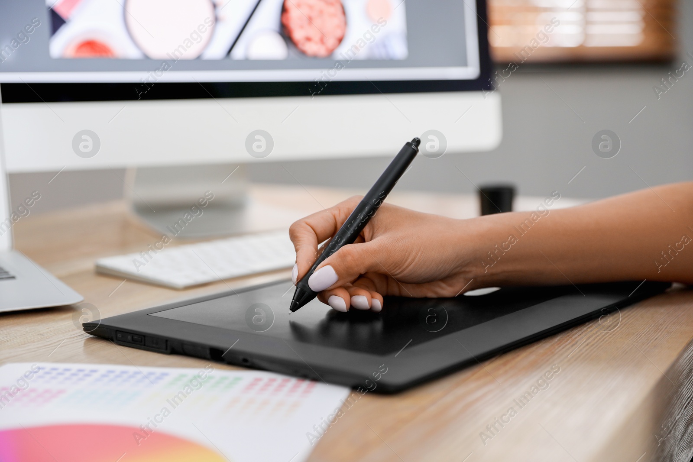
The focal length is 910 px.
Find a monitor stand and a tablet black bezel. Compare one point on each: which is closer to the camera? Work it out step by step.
Monitor stand: pixel (193, 190), depth ≈ 105.8 cm
Tablet black bezel: pixel (366, 363), depth ≈ 50.8 cm
Depths: 50.8 < 105.8
Answer: tablet black bezel
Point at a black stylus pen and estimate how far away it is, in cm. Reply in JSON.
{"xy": [360, 217], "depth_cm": 62.9}
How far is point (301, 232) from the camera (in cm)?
64.4
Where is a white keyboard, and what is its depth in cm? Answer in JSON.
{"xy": [204, 260], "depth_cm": 80.6}
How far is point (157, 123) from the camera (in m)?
0.849
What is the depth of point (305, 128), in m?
0.927
